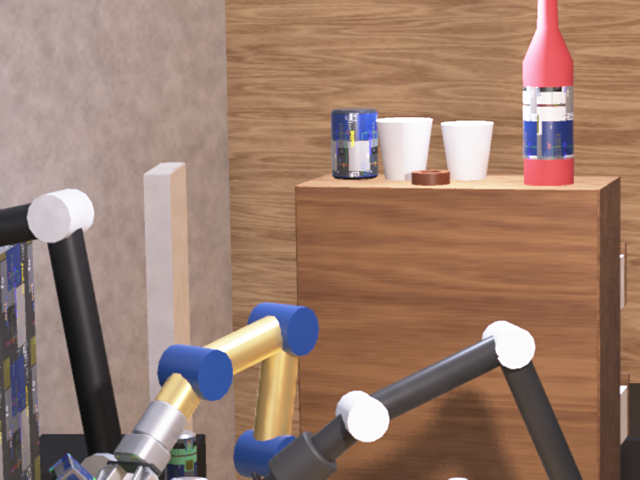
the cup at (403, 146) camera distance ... 3.5 m
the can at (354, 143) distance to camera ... 3.5 m
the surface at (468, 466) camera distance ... 3.4 m
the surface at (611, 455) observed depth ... 3.4 m
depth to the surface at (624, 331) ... 6.2 m
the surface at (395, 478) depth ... 3.4 m
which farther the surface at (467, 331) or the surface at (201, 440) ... the surface at (201, 440)
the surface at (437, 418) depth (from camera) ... 3.4 m
